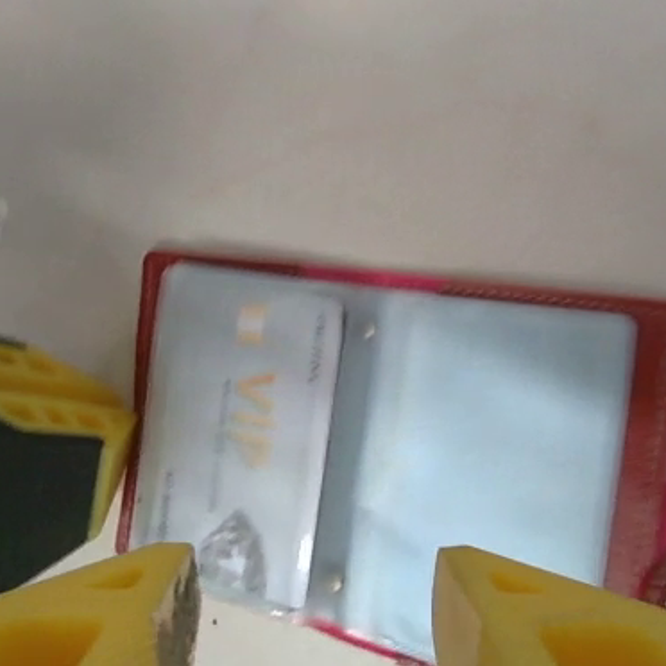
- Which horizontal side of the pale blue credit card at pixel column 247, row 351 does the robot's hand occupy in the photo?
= right
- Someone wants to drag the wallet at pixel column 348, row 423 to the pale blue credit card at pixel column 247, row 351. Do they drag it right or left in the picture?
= left
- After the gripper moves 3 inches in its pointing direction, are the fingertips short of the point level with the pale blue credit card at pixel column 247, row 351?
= Yes
